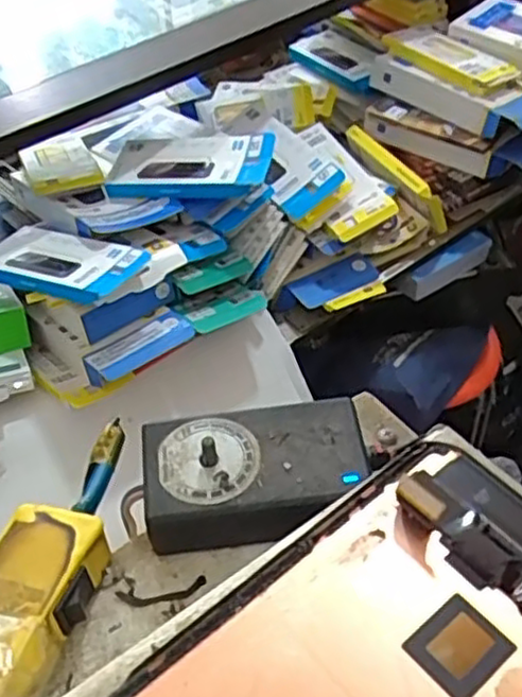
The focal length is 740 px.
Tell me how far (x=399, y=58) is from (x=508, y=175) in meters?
0.26

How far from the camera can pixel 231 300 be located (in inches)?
36.93

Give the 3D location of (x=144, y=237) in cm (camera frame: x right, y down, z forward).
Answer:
(-14.2, -13.5, 91.9)

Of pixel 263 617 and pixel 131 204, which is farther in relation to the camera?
pixel 131 204

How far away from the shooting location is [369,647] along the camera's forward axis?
144 millimetres

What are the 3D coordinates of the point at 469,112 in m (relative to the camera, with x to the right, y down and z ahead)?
(0.305, -0.343, 1.112)

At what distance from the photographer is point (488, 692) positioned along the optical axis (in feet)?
0.45

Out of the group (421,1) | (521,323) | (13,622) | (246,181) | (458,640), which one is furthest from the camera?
(521,323)

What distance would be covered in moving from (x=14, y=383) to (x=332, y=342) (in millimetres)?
513

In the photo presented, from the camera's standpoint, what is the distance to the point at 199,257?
0.94 meters

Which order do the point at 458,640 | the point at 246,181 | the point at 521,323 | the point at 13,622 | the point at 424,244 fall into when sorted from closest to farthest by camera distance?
the point at 458,640 < the point at 13,622 < the point at 246,181 < the point at 424,244 < the point at 521,323

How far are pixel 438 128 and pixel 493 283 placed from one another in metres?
0.28

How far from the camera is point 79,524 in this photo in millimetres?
284

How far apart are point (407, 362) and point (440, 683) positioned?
39.10 inches

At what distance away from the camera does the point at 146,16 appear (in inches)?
54.92

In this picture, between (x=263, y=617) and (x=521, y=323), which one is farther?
(x=521, y=323)

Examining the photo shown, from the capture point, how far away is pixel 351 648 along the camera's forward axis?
0.14 meters

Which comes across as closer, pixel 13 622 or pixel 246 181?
pixel 13 622

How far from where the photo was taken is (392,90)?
3.923 feet

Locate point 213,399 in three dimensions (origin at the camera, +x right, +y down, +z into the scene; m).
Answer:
(-0.061, 0.066, 0.956)

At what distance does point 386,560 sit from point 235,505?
0.13m

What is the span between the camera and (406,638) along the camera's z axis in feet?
0.47

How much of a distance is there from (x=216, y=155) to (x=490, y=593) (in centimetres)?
85.3
